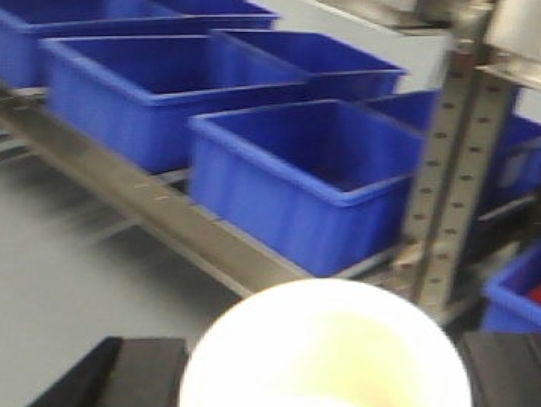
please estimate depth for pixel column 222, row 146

127.5 centimetres

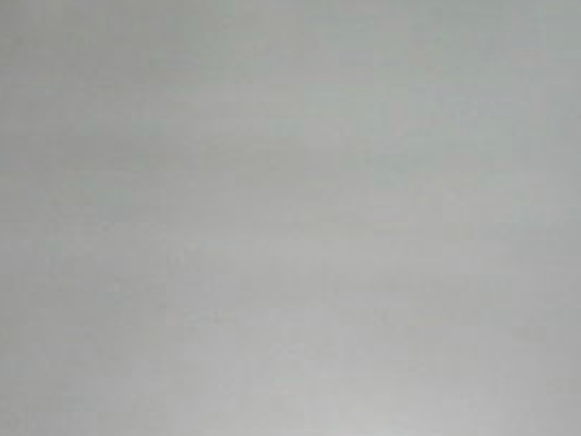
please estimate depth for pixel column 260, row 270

160.2 centimetres

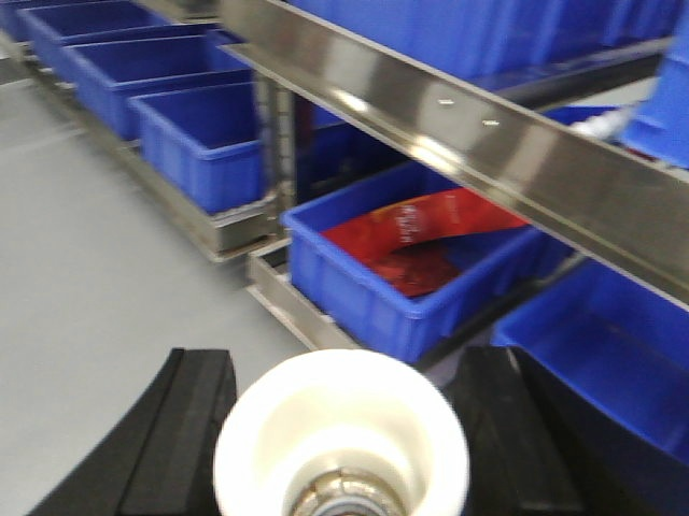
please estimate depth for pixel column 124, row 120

141.5 centimetres

